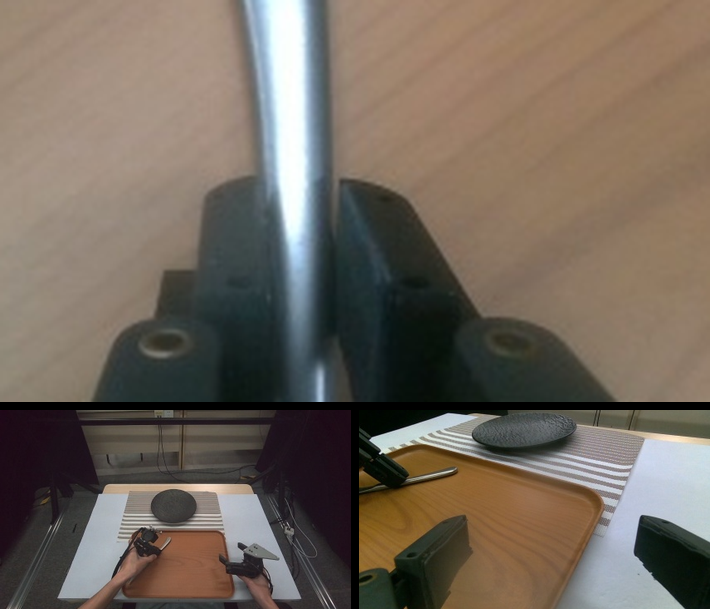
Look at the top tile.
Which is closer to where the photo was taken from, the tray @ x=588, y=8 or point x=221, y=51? point x=221, y=51
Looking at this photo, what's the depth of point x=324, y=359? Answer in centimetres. 9.4
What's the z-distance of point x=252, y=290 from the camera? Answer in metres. 0.073
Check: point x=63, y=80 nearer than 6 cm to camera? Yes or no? No.
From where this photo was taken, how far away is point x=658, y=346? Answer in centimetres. 13.0
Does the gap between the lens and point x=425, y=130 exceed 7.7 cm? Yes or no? Yes.
